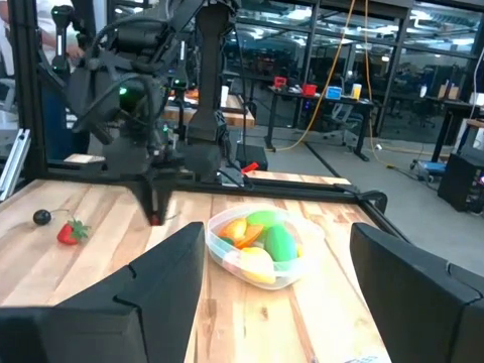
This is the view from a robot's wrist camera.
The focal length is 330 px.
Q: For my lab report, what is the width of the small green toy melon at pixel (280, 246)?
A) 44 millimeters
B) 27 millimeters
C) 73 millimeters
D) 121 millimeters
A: A) 44 millimeters
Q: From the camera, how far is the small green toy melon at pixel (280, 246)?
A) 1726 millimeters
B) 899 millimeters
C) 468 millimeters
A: C) 468 millimeters
